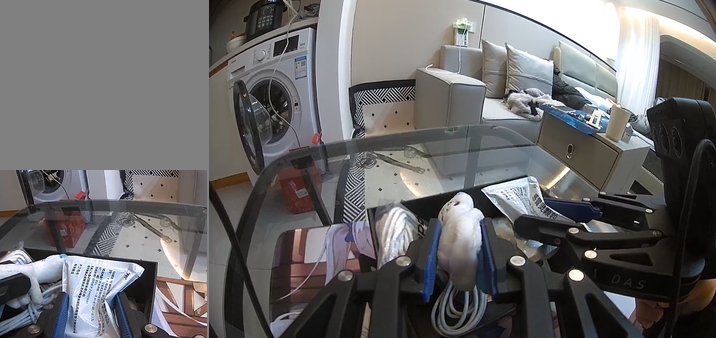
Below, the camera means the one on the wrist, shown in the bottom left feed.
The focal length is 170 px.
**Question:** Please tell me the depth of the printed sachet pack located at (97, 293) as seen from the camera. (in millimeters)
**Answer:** Looks like 121 mm.

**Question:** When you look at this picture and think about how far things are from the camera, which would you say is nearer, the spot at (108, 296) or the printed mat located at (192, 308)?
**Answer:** The spot at (108, 296).

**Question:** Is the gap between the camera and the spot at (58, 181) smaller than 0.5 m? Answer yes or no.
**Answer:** No

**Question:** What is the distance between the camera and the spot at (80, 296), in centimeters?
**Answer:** It's about 12.0 cm away.

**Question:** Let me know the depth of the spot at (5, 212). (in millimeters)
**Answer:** Approximately 1613 mm.

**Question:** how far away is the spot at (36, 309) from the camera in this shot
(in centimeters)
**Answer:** The camera is 14.1 cm from the spot at (36, 309).

